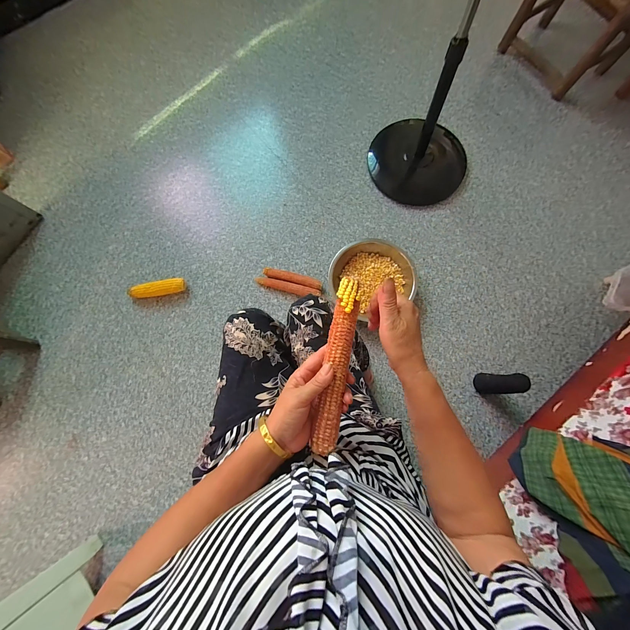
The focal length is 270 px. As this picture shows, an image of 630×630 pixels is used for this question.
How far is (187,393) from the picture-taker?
34.44 inches

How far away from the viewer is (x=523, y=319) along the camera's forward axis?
3.024ft

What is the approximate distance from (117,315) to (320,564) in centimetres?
103.8

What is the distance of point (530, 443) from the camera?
556 millimetres

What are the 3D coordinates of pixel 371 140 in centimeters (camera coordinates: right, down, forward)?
(22.5, -69.6, 107.9)

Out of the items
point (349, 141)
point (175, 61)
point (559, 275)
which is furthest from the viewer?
point (175, 61)

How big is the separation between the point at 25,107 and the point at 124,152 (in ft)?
1.814

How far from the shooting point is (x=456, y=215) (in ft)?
3.308

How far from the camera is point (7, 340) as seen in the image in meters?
0.803

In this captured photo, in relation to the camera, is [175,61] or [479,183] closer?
[479,183]

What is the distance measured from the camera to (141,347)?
91.4cm

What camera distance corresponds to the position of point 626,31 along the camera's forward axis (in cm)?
100.8

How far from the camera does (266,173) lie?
3.516ft

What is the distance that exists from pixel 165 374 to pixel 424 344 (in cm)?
86.3

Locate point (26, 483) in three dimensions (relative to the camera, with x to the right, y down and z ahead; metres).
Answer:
(-0.864, 0.503, 0.810)

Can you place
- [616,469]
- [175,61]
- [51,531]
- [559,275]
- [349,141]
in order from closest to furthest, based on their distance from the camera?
[616,469], [51,531], [559,275], [349,141], [175,61]

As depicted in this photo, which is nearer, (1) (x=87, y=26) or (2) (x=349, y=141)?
(2) (x=349, y=141)

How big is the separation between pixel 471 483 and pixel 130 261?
1.155 m

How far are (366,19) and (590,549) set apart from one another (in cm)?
192.4

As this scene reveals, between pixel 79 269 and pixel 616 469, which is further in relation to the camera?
pixel 79 269

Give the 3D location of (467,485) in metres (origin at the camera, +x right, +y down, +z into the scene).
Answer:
(0.165, 0.184, 0.292)

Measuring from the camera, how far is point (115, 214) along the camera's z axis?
3.410 ft

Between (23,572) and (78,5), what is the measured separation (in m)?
2.346
